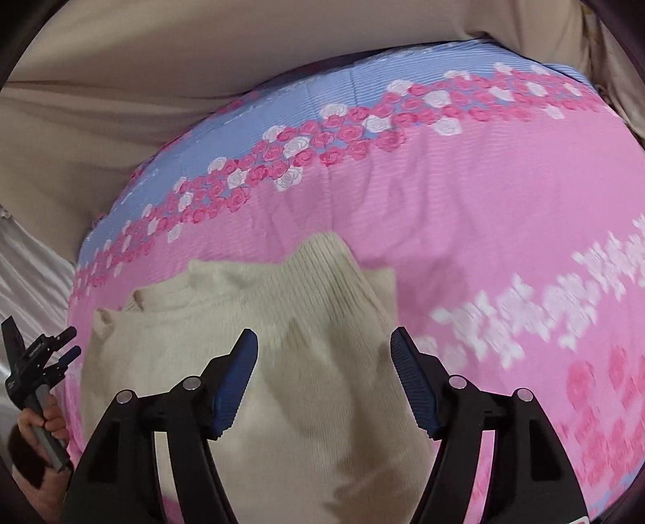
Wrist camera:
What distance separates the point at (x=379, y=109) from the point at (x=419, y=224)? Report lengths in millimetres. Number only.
181

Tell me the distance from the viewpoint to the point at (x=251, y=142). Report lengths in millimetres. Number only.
327

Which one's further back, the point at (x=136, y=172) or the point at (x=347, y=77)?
point at (x=136, y=172)

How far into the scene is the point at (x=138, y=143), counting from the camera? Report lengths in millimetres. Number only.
464

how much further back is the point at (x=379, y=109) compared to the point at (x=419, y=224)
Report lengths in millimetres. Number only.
69

